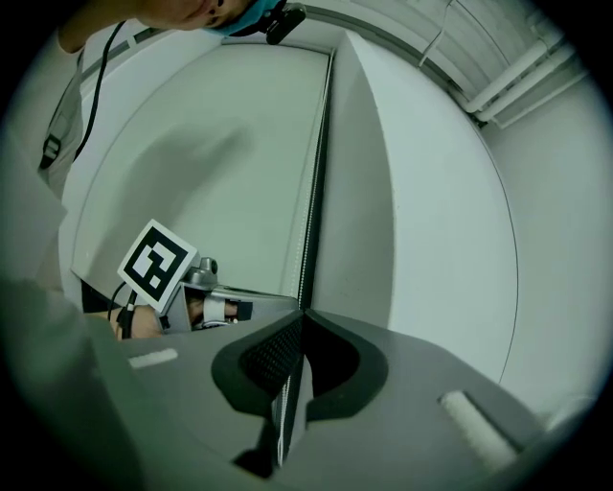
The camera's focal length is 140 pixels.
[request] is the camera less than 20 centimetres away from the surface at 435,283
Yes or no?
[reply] yes
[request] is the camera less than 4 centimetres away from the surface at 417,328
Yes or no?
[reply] no
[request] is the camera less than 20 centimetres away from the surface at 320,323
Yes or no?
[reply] yes
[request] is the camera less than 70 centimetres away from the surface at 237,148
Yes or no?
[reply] yes
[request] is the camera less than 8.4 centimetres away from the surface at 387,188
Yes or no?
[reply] no
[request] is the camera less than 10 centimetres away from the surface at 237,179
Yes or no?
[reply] no
